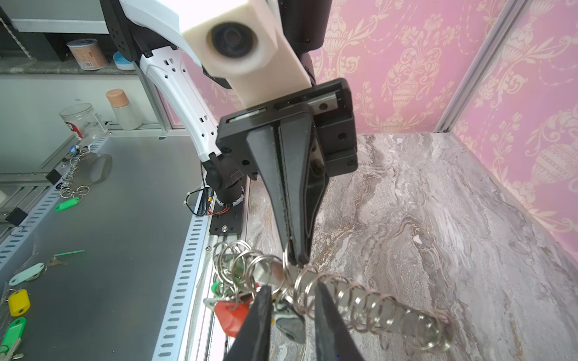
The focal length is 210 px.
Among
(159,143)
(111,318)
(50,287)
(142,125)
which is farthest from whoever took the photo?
(142,125)

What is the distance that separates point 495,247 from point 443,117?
0.49 metres

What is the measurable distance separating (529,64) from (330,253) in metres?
0.70

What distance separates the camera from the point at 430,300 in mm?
403

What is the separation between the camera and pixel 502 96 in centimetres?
61.1

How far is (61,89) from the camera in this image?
27.11 inches

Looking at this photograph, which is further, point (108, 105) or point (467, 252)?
point (108, 105)

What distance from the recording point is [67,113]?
62.8 centimetres

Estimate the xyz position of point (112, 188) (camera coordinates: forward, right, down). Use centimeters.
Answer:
(55.6, -45.5, 1.8)

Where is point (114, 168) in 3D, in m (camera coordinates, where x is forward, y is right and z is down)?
(0.603, -0.489, -0.033)

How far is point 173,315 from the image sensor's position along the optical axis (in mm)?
380

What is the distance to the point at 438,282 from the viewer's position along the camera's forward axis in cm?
42.4

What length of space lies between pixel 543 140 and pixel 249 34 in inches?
30.94

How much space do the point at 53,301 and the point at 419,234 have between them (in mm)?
732

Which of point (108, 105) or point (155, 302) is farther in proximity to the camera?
point (108, 105)

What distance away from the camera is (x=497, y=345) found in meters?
0.36

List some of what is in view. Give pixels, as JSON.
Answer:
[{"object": "dark key", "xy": [290, 324]}, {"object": "red tag", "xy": [229, 317]}]

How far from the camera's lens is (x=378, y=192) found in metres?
0.57
